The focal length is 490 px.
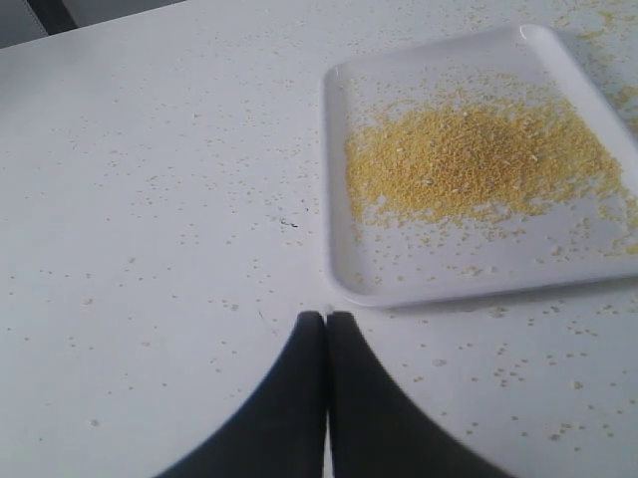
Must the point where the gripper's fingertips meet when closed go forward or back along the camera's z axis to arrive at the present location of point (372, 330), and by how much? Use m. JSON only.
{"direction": "forward", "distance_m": 0.138}

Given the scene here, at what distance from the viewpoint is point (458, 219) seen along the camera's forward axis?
291 millimetres

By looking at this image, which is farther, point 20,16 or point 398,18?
point 20,16

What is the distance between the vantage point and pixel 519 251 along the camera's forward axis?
26.8 cm

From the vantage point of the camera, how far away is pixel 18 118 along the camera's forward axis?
0.519 metres

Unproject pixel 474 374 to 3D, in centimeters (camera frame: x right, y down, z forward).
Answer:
(7.3, 7.4, 23.1)

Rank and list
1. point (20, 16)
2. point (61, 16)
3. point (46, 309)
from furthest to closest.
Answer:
point (61, 16)
point (20, 16)
point (46, 309)

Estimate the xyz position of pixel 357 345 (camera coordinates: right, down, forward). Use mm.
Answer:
(8, 26, 98)

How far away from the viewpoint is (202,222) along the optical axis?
34.3cm

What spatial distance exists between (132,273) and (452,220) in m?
0.207

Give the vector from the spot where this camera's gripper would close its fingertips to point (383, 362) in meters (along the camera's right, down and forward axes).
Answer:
(0.031, 0.041, 0.125)

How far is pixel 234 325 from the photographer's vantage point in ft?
0.912

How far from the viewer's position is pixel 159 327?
0.288 meters

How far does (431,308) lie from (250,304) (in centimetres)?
10.2

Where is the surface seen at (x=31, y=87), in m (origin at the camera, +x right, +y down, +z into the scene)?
(-0.327, -0.148, 0.565)

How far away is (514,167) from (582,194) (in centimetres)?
4.1

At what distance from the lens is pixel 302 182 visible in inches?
13.80

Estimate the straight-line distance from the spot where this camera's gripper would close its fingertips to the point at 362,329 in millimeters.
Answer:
144

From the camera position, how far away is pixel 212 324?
282 mm

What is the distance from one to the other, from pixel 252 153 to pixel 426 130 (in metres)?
0.135

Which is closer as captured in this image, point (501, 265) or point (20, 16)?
point (501, 265)

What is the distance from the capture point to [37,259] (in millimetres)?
353

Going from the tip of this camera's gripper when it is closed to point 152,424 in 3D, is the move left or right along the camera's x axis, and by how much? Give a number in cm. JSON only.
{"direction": "left", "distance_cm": 8.5}

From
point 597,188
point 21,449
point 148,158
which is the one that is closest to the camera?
point 21,449

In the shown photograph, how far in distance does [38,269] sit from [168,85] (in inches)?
9.18

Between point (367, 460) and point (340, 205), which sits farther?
point (340, 205)
